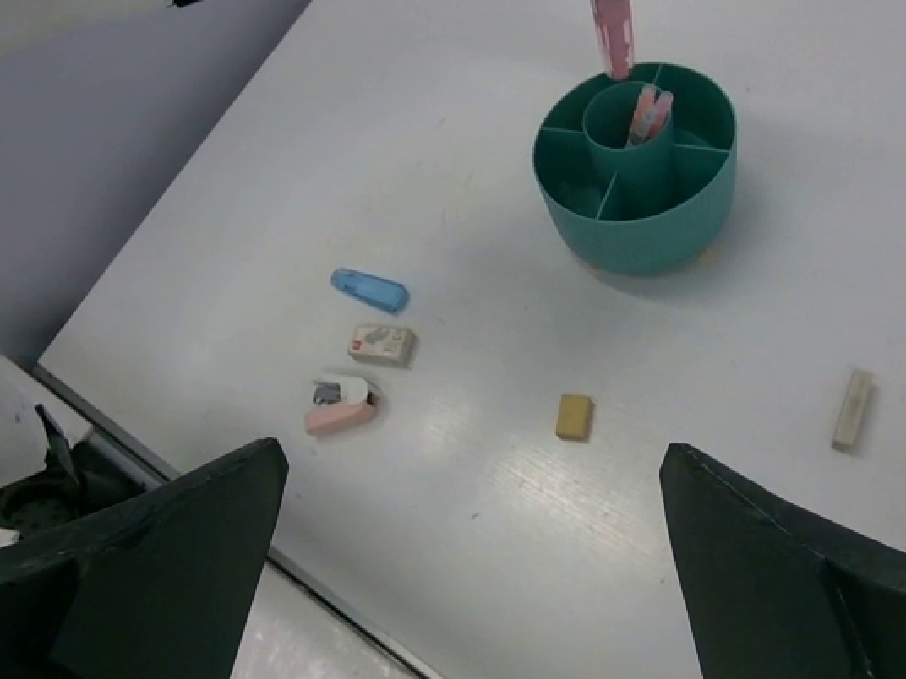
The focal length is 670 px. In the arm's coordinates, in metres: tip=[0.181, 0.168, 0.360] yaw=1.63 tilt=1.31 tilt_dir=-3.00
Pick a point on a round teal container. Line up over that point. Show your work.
Round teal container: at (658, 223)
Spot straight below the gripper: (653, 603)
Offset right in the picture ≈ 0.037 m
Offset up in the picture ≈ 0.240 m
Picture right, in the arm's axes = (cos(yaw), sin(yaw)) = (cos(1.63), sin(1.63)) = (-0.059, 0.998)
Picture up, in the arm's axes = (-sin(yaw), cos(yaw)) = (-0.998, -0.059)
Move = offset right × picture right + offset up × picture up = 0.037 × (-0.059, 0.998) + 0.240 × (-0.998, -0.059) = (-0.242, 0.023) m
Goal = tip + move = (0.181, 0.168) + (-0.242, 0.023) = (-0.061, 0.191) m
Length of the move = √((-0.242)² + 0.023²) = 0.243 m
Already lined up (within 0.02 m)? 0.243 ≥ 0.02, so no
